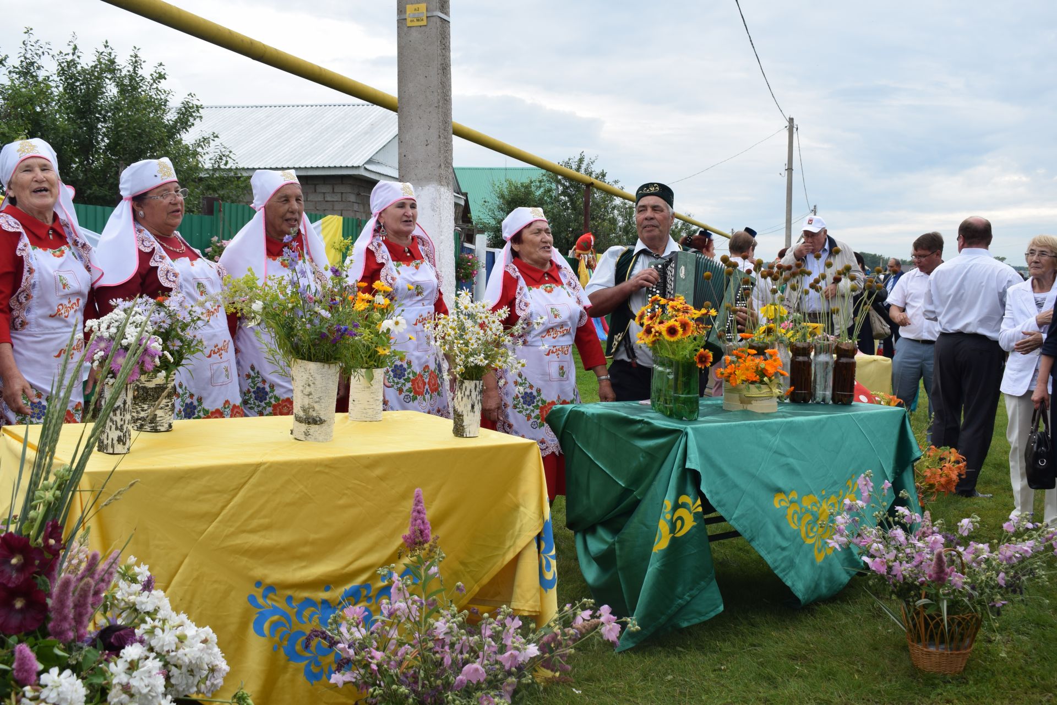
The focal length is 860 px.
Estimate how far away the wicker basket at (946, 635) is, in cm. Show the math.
Edge pixels: (902, 619), (981, 619)
Physical size ≈ 30.1 cm
Apparent size = 981 − 902 = 79 px
Depth = focal length × physical size / apparent size = 860 × 30.1 / 79 = 327.7 cm
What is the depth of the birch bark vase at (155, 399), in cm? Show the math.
Edge pixels: (159, 373), (158, 431)
Physical size ≈ 18.9 cm
Apparent size = √((159 − 158)² + (431 − 373)²) = 58 px
Depth = focal length × physical size / apparent size = 860 × 18.9 / 58 = 280.2 cm
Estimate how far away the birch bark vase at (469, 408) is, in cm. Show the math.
Edge pixels: (468, 379), (465, 437)
Physical size ≈ 21.3 cm
Apparent size = √((468 − 465)² + (437 − 379)²) = 58 px
Depth = focal length × physical size / apparent size = 860 × 21.3 / 58 = 315.8 cm
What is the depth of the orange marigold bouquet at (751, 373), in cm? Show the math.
Edge pixels: (716, 376), (781, 360)
Physical size ≈ 31.1 cm
Apparent size = √((781 − 716)² + (376 − 360)²) = 67 px
Depth = focal length × physical size / apparent size = 860 × 31.1 / 67 = 399.2 cm
